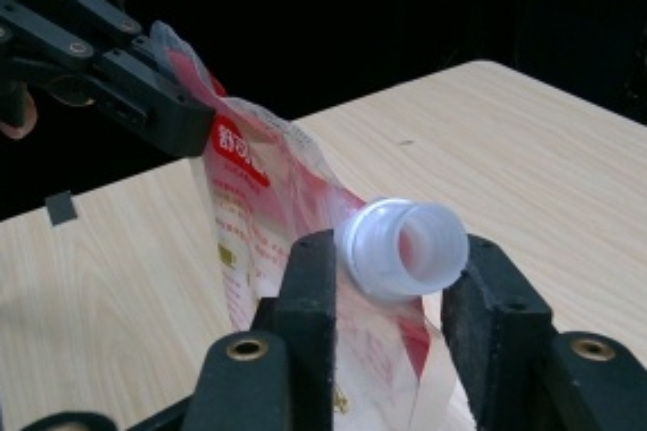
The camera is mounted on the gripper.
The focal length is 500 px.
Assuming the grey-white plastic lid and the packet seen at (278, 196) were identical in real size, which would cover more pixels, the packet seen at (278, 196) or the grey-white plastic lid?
the grey-white plastic lid
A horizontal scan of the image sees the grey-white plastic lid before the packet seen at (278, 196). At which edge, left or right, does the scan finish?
left
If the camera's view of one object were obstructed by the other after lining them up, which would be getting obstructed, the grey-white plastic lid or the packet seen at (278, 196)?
the packet
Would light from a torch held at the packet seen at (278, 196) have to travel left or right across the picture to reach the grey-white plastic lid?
right
